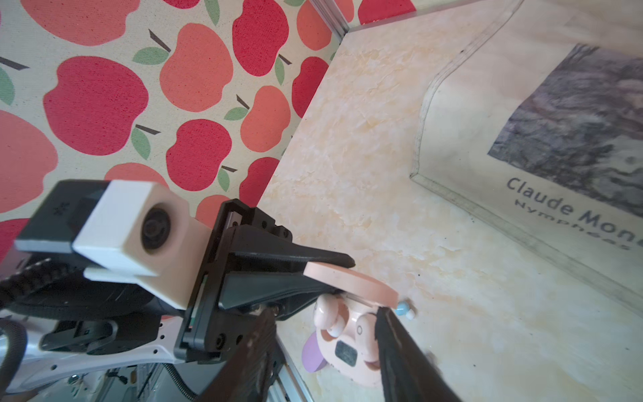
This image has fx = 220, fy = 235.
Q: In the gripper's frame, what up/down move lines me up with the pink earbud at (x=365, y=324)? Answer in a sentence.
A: The gripper should go 29 millimeters down.
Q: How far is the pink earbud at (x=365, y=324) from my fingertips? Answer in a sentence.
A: The gap is 41 millimeters.
